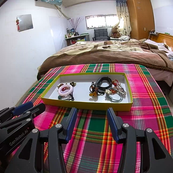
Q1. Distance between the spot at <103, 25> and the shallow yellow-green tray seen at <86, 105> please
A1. They're about 309.3 centimeters apart.

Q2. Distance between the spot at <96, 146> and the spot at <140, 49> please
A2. They're about 125.5 centimeters apart.

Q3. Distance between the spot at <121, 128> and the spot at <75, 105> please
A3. They're about 16.2 centimeters apart.

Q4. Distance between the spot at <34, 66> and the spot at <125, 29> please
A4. They're about 284.7 centimeters apart.

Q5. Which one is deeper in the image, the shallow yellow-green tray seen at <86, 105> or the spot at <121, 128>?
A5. Farther: the shallow yellow-green tray seen at <86, 105>

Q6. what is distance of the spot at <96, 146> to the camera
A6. That's 13.5 centimeters.

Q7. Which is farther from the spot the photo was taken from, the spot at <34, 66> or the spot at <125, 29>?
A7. The more distant is the spot at <125, 29>.

